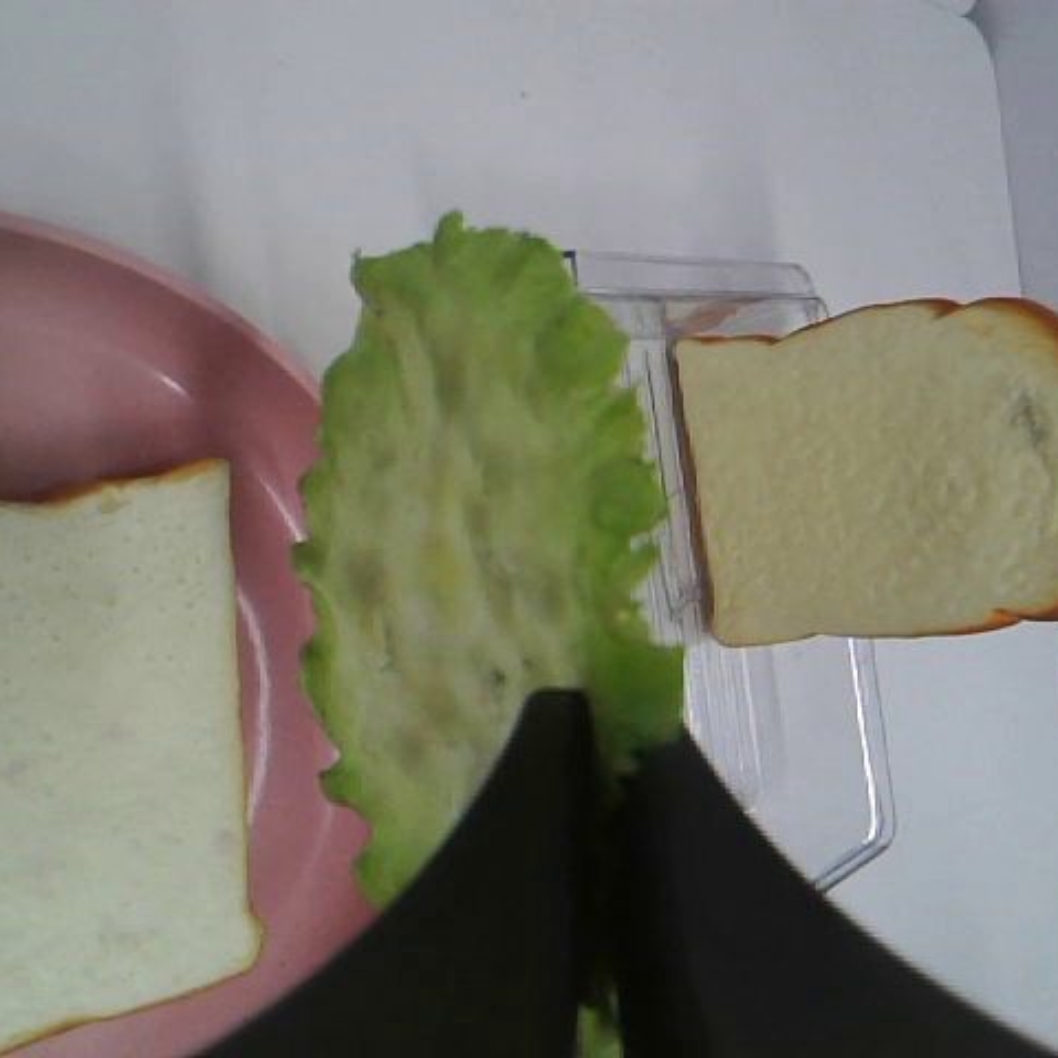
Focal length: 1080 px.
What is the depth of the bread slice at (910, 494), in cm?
32.4
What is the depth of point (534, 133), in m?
0.34
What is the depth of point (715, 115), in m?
0.41
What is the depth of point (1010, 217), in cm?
58.8
